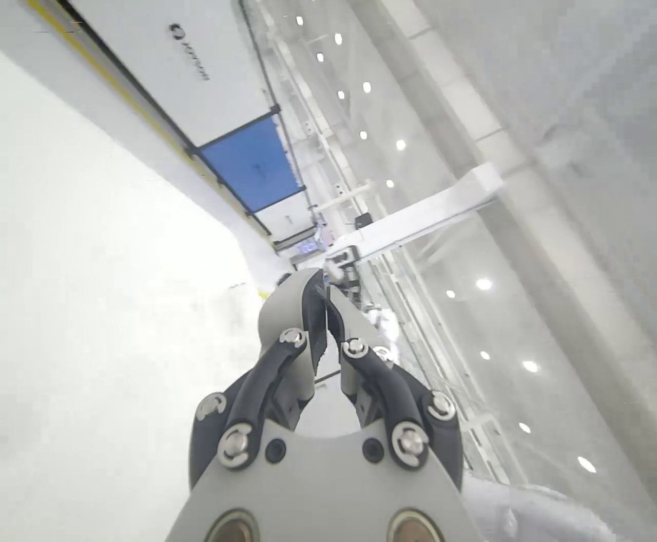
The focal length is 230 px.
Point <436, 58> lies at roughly 2985 millimetres from the camera.
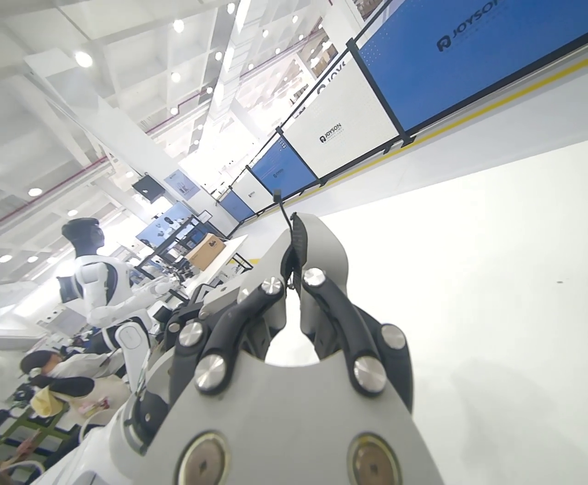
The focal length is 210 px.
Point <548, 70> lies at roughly 1501 millimetres from the camera.
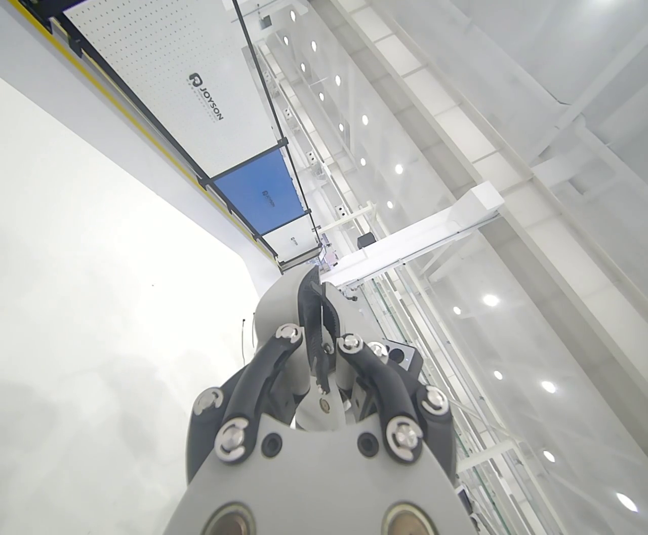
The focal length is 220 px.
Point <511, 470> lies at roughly 3832 millimetres from the camera.
